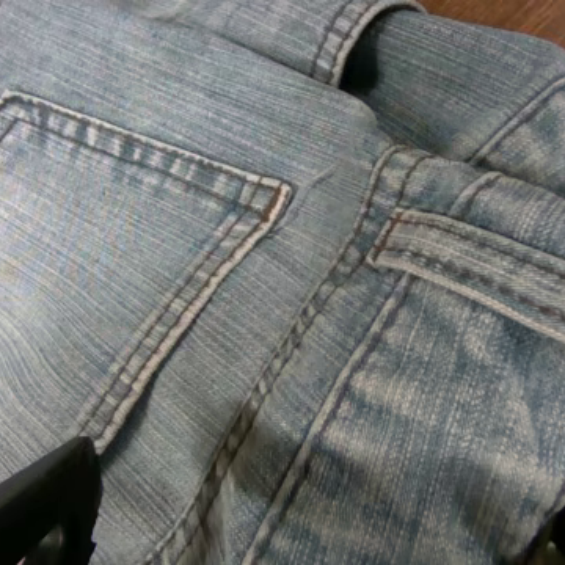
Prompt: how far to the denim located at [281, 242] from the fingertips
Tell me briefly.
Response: Roughly 5.9 cm.

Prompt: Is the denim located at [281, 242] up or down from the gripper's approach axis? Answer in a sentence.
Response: Move the gripper up.

